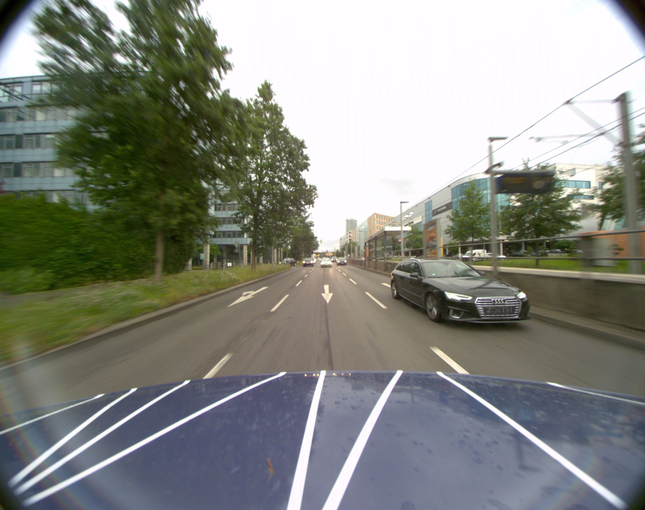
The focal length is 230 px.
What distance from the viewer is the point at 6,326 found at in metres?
4.65

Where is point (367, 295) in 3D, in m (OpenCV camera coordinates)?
(1.86, 1.60, 9.65)

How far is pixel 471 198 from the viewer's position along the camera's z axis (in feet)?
127

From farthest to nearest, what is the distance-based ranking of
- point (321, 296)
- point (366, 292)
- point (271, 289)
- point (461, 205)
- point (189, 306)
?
point (461, 205) > point (271, 289) > point (366, 292) > point (321, 296) > point (189, 306)

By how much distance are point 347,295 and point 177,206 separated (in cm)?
709

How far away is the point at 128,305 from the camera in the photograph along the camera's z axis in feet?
21.9

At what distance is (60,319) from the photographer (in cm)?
512

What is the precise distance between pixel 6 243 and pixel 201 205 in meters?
9.31

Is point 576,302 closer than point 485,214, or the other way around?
point 576,302

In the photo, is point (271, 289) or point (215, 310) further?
point (271, 289)

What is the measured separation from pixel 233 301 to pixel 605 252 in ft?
34.1

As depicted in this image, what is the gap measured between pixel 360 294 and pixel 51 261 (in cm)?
1479

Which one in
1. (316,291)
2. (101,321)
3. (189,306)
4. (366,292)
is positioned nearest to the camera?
(101,321)

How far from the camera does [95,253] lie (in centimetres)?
1240

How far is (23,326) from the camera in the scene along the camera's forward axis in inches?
183

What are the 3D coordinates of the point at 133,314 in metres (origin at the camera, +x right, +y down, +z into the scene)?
(-5.05, 1.51, 6.01)

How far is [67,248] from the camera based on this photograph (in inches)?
451

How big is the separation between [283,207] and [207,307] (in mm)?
15787

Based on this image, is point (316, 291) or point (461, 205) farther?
point (461, 205)

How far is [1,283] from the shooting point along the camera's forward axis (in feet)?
30.0

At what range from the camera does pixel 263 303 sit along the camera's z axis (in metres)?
8.45

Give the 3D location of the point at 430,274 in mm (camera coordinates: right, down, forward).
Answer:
(3684, 582, 7821)

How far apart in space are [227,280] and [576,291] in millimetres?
12616
